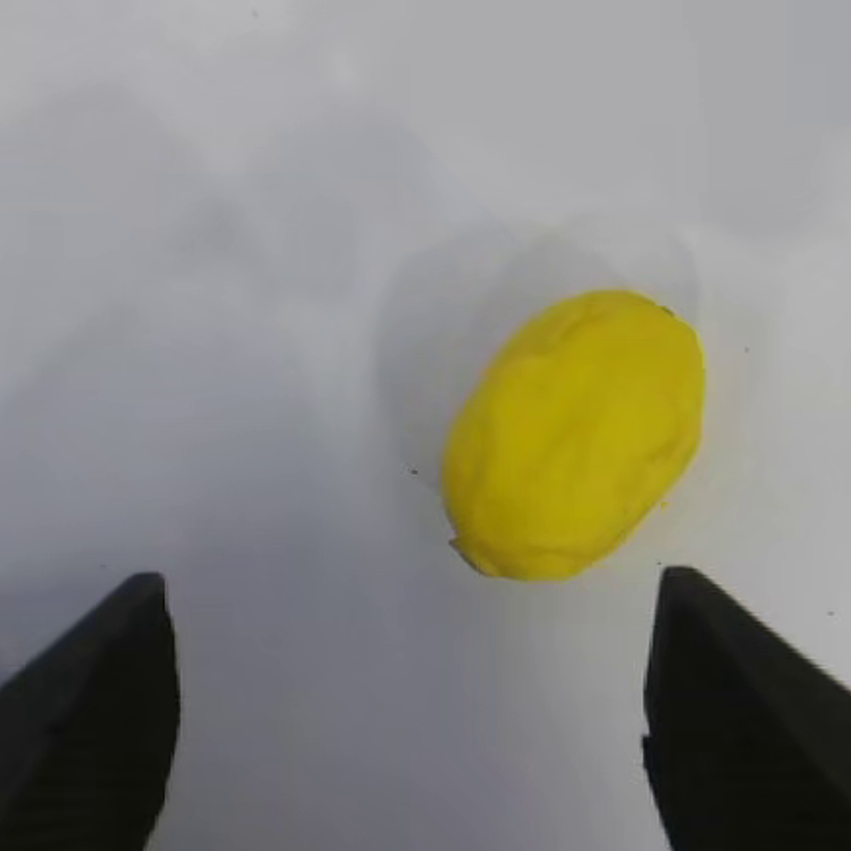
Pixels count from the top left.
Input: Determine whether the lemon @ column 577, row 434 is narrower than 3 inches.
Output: Yes
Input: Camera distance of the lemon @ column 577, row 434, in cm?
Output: Approximately 19.6 centimetres
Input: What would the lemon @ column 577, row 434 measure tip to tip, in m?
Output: Approximately 0.069 metres
